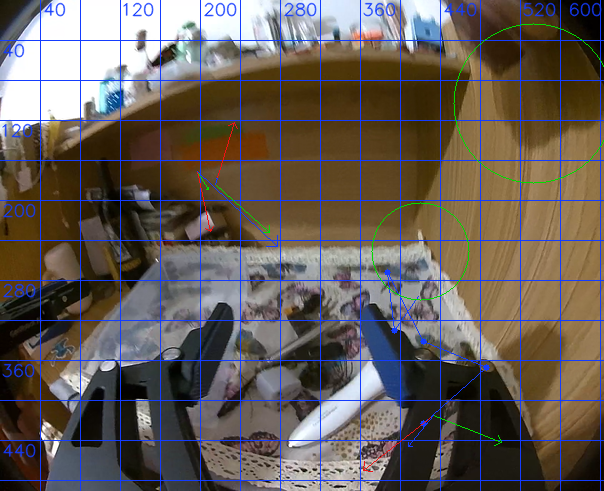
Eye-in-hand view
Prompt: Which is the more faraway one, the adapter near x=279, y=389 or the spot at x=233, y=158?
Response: The spot at x=233, y=158.

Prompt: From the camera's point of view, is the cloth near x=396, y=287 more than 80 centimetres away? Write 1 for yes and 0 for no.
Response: 0

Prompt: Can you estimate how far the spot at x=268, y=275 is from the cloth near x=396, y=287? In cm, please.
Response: Around 22.9 centimetres.

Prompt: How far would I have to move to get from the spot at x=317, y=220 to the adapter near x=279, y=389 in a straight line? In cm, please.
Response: Around 37.8 centimetres.

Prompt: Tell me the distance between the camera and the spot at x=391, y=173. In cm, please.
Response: Around 43.7 centimetres.

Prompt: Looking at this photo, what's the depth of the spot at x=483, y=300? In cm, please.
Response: Around 20.9 centimetres.

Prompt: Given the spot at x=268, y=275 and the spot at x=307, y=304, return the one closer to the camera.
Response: The spot at x=307, y=304.

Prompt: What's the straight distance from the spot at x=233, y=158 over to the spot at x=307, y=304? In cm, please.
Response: Around 34.1 centimetres.

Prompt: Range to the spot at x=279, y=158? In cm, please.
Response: Around 45.5 centimetres.

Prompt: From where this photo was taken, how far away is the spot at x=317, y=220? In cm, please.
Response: Around 50.8 centimetres.

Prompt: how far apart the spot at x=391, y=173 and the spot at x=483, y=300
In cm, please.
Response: Around 31.8 centimetres.

